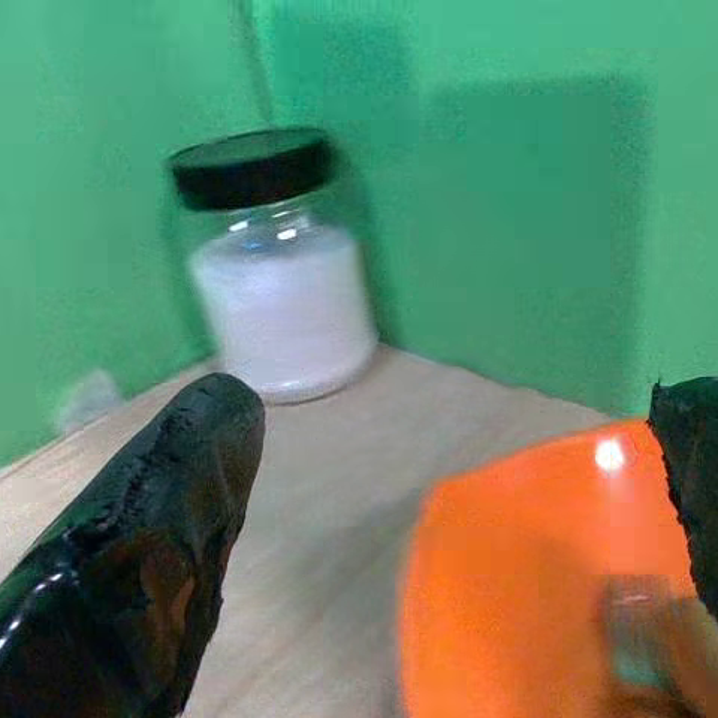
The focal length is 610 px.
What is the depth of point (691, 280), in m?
0.27
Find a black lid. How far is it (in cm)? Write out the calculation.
Position in the image: (274, 165)
Edges: (175, 182), (330, 156)
Apparent size = √((330 - 175)² + (182 - 156)²) = 157 px
True size ≈ 8.4 cm
Distance from the camera = focal length × true size / apparent size = 610 × 8.4 / 157 = 32.6 cm
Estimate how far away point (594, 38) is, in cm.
25.1
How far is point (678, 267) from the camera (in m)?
0.27
